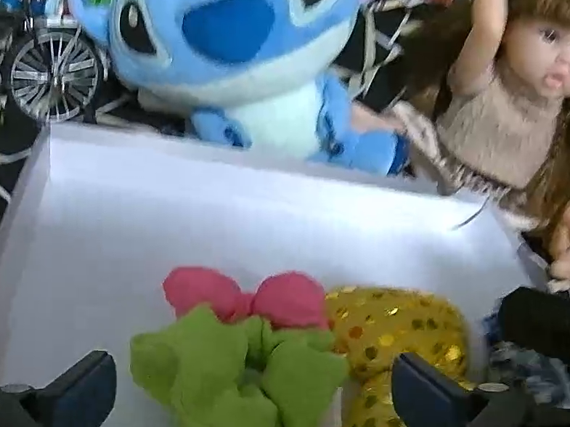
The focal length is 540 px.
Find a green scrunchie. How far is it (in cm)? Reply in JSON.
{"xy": [246, 392], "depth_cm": 17.5}
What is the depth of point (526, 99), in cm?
35.3
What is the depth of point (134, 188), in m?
0.305
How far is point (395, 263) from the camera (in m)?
0.317
